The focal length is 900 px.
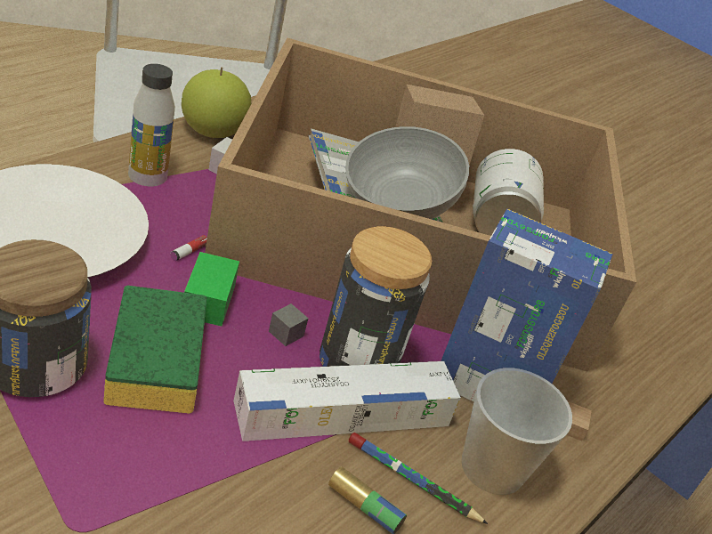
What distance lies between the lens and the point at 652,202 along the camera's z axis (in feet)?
3.955

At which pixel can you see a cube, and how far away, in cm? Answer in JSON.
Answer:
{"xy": [287, 324], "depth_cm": 82.9}

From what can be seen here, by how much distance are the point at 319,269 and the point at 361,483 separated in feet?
0.788

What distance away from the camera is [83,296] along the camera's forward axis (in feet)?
2.316

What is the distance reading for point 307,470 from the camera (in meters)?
0.738

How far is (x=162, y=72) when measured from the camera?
0.920m

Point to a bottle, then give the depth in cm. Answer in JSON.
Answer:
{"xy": [152, 127], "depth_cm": 93.8}

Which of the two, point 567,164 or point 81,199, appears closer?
point 81,199

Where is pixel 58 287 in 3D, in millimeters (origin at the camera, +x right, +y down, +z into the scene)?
(-225, 16, 685)

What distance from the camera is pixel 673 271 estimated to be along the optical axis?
1086 millimetres

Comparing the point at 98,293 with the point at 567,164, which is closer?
the point at 98,293

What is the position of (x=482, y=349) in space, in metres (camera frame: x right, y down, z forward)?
(0.113, 0.073, 0.803)

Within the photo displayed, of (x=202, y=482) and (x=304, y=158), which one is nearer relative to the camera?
(x=202, y=482)

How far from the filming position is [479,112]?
0.996m

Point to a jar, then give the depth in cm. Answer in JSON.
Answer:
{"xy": [376, 298], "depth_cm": 74.6}

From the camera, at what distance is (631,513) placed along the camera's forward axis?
199.3 centimetres

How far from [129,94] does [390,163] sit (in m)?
1.188

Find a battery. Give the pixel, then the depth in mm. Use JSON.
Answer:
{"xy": [189, 247], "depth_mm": 904}

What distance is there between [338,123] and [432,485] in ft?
1.708

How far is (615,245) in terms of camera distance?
899mm

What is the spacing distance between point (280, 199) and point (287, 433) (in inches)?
8.66
